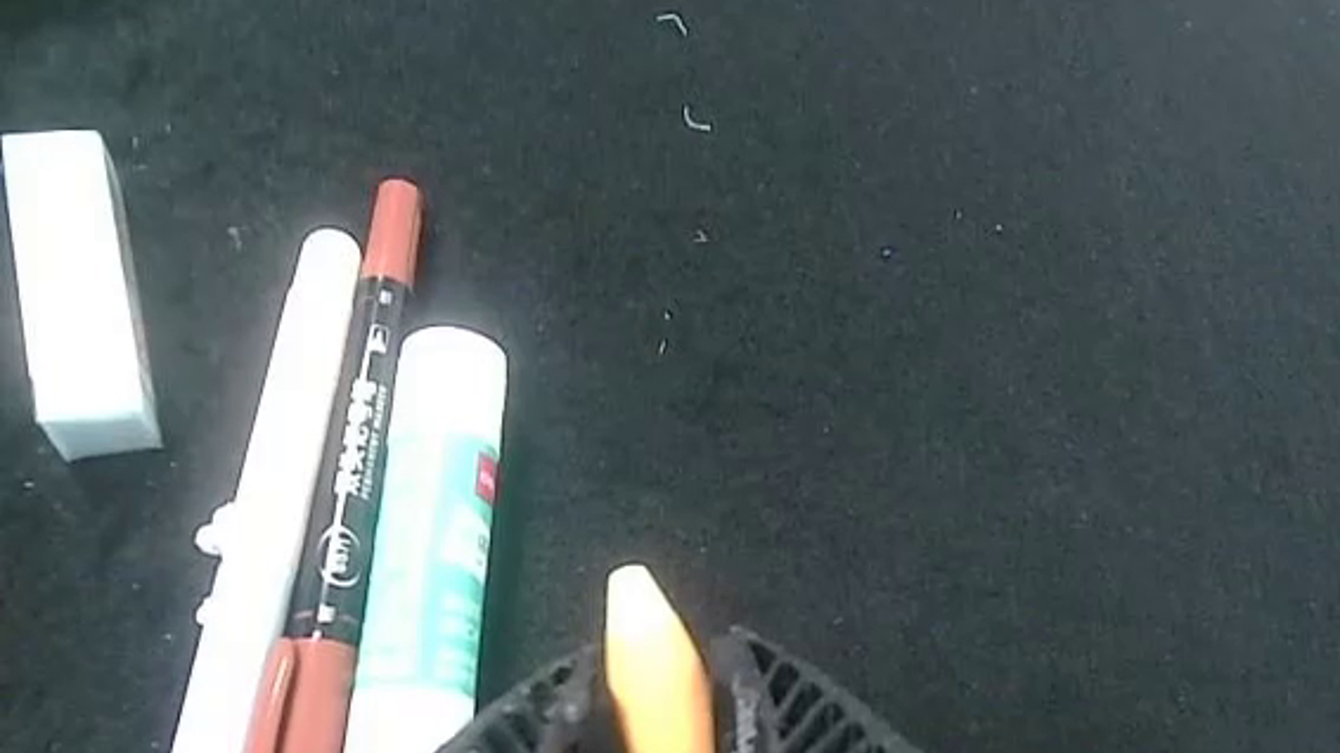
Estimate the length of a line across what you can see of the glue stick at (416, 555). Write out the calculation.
Real size: about 1.8 cm
Edges: (374, 549), (487, 565)
Size in pixels = sqrt((487 - 374)^2 + (565 - 549)^2) = 114 px
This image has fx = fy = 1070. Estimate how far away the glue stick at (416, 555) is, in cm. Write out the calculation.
Depth = focal length * real size / size in pixels = 1070 * 1.8 / 114 = 16.9 cm
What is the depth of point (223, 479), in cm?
19.2
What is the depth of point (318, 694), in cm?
17.1
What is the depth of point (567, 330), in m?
0.226
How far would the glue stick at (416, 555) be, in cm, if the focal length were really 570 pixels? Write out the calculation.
Depth = focal length * real size / size in pixels = 570 * 1.8 / 114 = 9.0 cm
